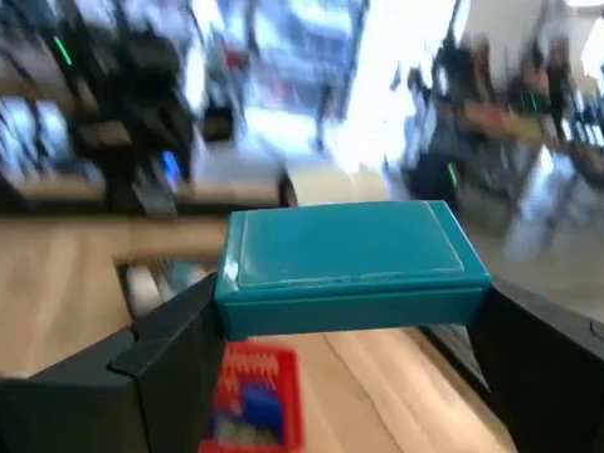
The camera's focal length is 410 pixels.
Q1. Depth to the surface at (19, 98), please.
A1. around 138.6 centimetres

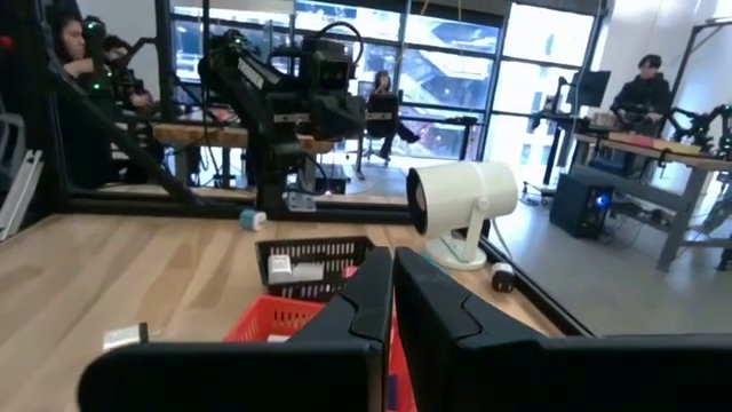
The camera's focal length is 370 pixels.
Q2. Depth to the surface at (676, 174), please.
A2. around 272.2 centimetres

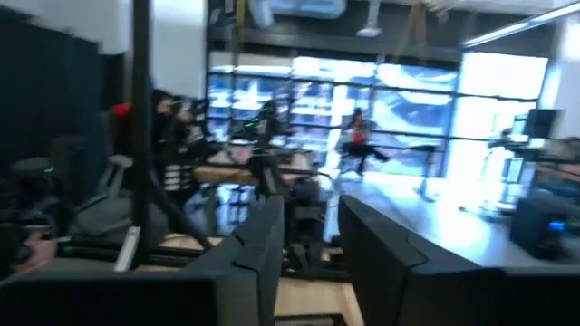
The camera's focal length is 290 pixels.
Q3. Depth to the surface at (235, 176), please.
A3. around 174.2 centimetres

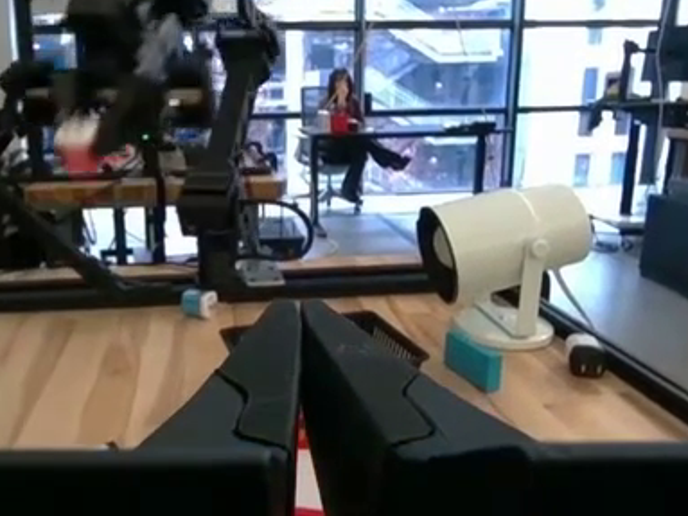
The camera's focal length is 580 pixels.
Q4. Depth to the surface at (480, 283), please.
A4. around 62.5 centimetres

